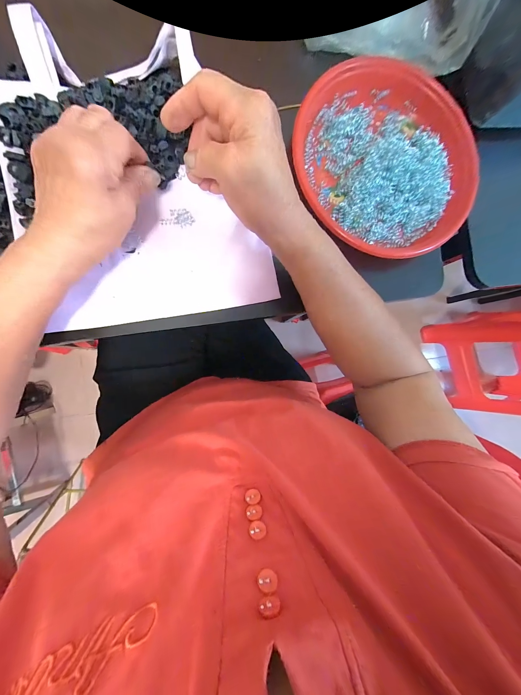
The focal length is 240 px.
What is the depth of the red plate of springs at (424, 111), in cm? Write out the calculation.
Edge pixels: (388, 57), (388, 259)
True span ≈ 25.2 cm
Span in pixels = 259 - 57 = 202 px
Distance = focal length × true span / span in pixels = 240 × 25.2 / 202 = 29.9 cm
